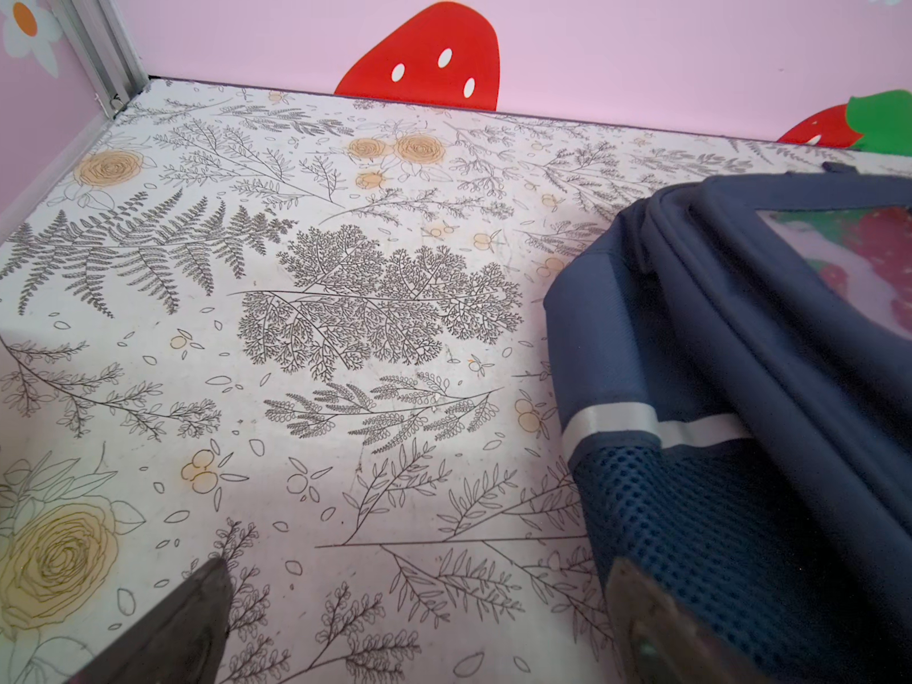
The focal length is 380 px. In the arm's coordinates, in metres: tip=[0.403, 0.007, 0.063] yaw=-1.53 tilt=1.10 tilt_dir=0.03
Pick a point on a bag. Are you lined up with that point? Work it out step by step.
Bag: pixel (770, 307)
Spot straight below the gripper: (414, 603)
Offset right in the image ~ 0.122 m
Offset up in the image ~ 0.075 m
Image right, in the arm's axes = (cos(yaw), sin(yaw)) = (cos(-1.53), sin(-1.53)) = (0.041, -0.999)
Image up, in the arm's axes = (-sin(yaw), cos(yaw)) = (0.999, 0.041)
Move = offset right * image right + offset up * image up = 0.122 * (0.041, -0.999) + 0.075 * (0.999, 0.041) = (0.080, -0.119) m
Goal = tip + move = (0.403, 0.007) + (0.080, -0.119) = (0.483, -0.112) m
Distance to move = sqrt(0.080**2 + (-0.119)**2) = 0.143 m
Lined up (within 0.02 m)? 0.143 >= 0.02, so no
